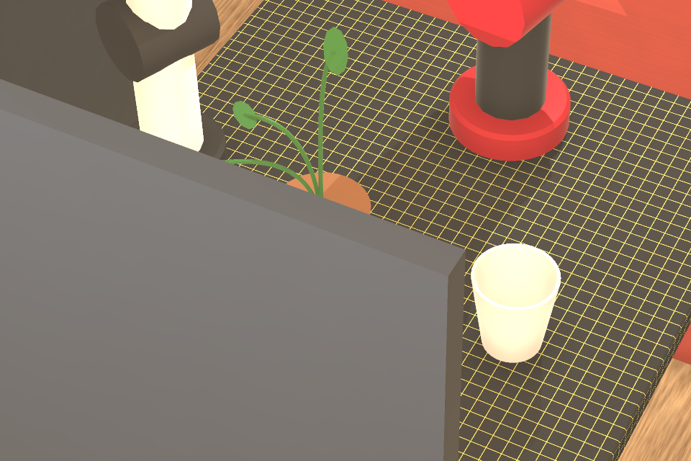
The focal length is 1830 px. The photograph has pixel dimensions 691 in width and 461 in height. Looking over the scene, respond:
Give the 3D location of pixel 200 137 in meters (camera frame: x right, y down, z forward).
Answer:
(-0.139, -0.089, 1.758)

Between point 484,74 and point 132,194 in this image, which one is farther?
point 484,74

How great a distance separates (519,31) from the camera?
65.41 inches

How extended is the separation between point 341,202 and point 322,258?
707 mm

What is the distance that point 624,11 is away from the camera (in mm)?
2124

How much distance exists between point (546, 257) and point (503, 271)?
4.6 cm

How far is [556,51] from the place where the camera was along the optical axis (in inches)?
87.31

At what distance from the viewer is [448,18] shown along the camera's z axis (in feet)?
7.441

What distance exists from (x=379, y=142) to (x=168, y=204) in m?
0.852

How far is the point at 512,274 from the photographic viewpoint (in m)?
1.619

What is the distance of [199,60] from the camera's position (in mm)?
2934

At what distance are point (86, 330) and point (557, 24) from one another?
3.932ft

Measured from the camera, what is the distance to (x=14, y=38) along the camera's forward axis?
1.885 m

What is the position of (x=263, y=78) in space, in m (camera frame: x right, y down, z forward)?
(-0.085, -0.157, 1.884)

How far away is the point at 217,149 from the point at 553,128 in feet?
1.069

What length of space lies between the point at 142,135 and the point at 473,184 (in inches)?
32.65

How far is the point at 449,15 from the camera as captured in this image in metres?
2.264

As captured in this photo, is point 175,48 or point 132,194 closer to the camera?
point 132,194

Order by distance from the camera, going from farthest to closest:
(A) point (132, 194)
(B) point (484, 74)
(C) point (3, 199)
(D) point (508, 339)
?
1. (B) point (484, 74)
2. (D) point (508, 339)
3. (C) point (3, 199)
4. (A) point (132, 194)

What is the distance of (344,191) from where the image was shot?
5.432 feet

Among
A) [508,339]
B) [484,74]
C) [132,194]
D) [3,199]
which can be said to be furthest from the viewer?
[484,74]

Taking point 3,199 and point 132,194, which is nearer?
point 132,194

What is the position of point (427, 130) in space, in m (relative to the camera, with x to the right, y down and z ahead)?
(0.082, -0.100, 1.825)
